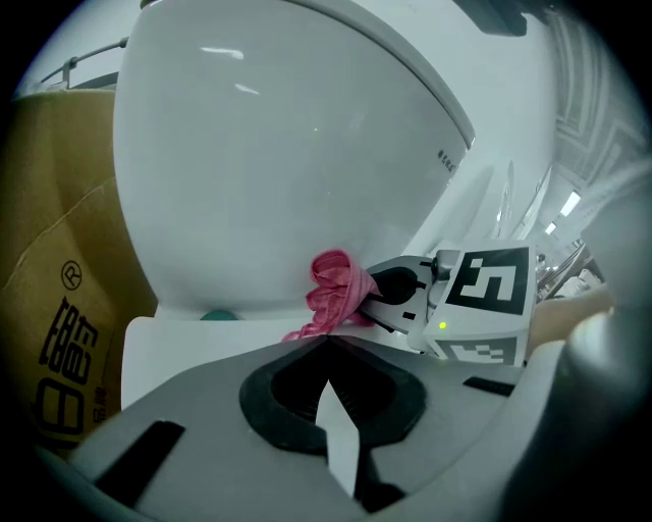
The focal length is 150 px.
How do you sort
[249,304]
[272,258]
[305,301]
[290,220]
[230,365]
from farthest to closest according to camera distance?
[305,301] → [249,304] → [272,258] → [290,220] → [230,365]

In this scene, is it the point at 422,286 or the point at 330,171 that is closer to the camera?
the point at 330,171

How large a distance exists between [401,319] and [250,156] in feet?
0.614

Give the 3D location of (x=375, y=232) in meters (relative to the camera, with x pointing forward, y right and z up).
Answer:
(0.181, 0.059, 0.033)

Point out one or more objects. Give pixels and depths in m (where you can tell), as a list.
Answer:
- white toilet bowl [296,154]: 0.098 m
- pink cloth [331,295]

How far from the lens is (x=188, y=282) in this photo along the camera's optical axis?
14.0 centimetres

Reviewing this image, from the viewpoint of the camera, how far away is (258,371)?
2.28 inches

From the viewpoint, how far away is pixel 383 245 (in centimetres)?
20.4

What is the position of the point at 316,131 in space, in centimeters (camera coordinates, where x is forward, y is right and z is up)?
(9.0, -0.7, 9.1)

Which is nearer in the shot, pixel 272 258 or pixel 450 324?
pixel 450 324

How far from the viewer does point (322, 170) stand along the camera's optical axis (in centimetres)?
11.2

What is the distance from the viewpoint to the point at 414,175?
0.454 feet

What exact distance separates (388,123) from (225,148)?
0.124m

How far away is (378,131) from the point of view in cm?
9.9

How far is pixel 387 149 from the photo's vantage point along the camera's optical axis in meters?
0.112

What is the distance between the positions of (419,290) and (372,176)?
12.1cm

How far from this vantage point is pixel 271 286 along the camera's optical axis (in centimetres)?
18.9

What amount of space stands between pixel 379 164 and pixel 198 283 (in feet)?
0.744
